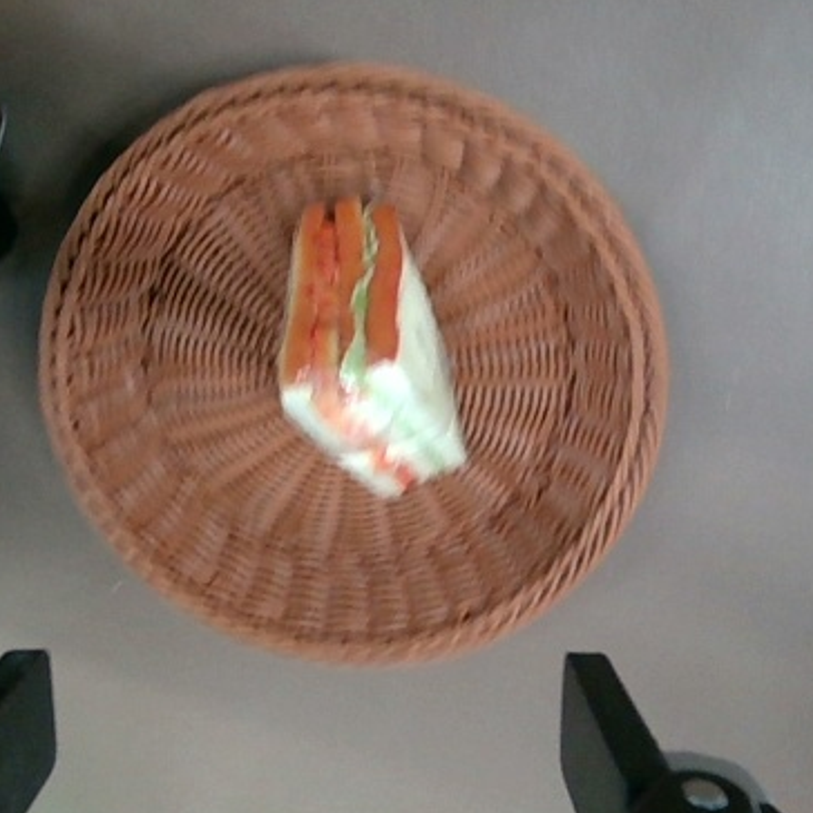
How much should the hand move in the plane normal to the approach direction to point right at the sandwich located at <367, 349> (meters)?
0.009 right; 0.039 up

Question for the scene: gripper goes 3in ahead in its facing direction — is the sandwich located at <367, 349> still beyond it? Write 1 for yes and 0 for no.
1

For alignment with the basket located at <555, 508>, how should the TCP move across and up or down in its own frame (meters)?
0.103 right; 0.054 down

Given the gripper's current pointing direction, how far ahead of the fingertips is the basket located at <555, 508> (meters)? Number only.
0.269

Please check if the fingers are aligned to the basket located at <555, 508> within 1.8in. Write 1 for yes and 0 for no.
0

